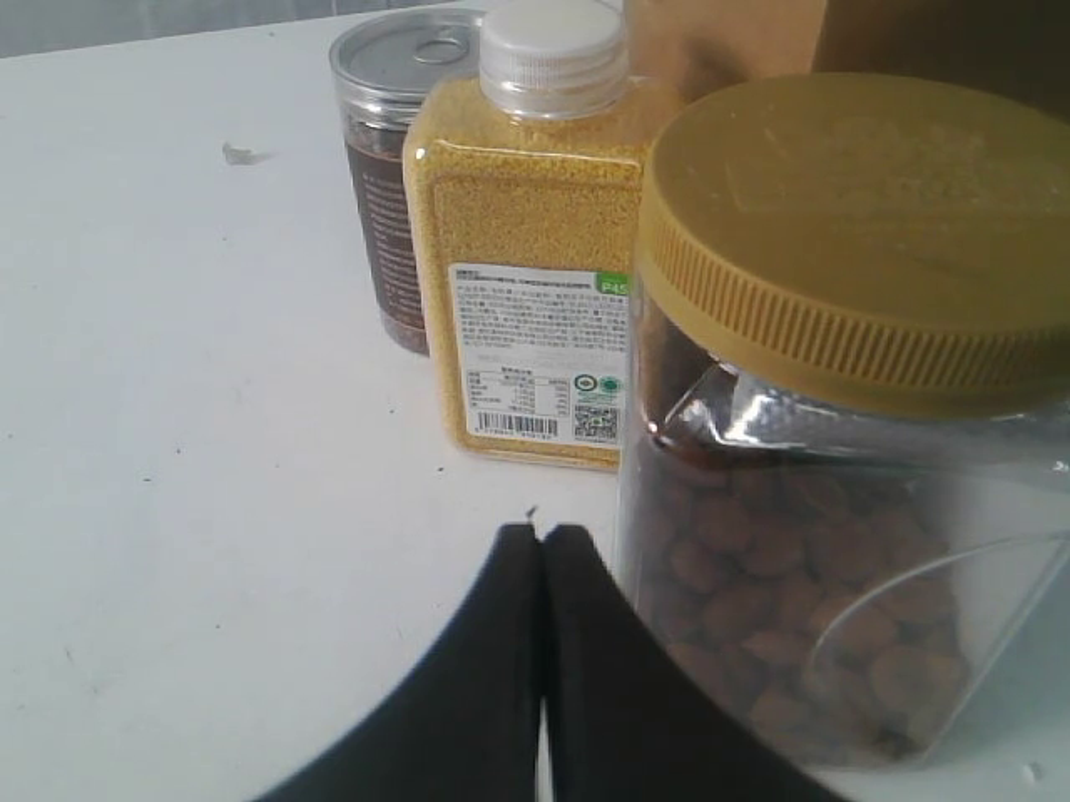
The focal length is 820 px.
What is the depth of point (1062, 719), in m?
0.233
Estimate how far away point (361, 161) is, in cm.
29.7
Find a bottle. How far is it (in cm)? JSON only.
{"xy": [527, 284], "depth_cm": 24.5}
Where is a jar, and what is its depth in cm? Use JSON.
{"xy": [836, 502], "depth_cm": 15.3}
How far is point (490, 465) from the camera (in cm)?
30.9
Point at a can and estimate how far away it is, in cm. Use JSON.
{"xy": [383, 184], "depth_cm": 29.9}
